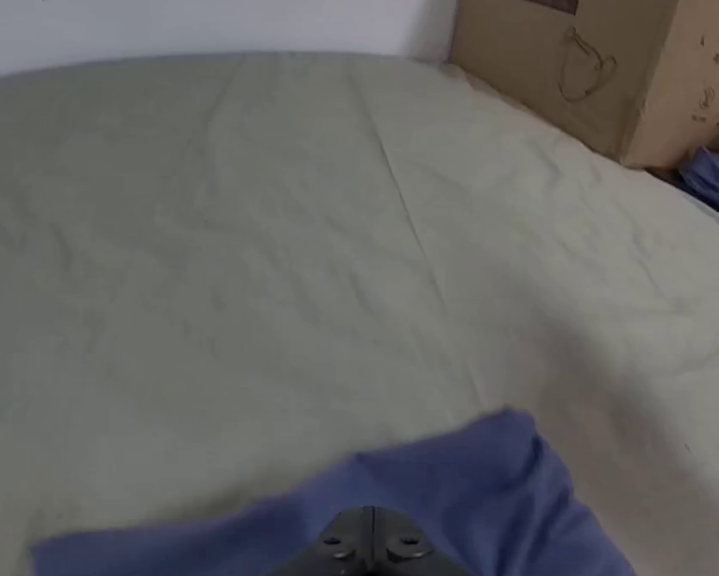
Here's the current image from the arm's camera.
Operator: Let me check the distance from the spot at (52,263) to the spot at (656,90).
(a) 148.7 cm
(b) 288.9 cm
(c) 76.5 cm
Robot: c
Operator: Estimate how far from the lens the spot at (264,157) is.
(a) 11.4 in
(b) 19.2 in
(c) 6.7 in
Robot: b
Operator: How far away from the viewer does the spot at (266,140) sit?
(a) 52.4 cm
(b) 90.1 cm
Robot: a
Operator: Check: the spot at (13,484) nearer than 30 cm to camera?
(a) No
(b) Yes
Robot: b
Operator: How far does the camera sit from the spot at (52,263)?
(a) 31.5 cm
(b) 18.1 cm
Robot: a
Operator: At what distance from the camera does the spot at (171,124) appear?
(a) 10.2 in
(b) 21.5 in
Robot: b
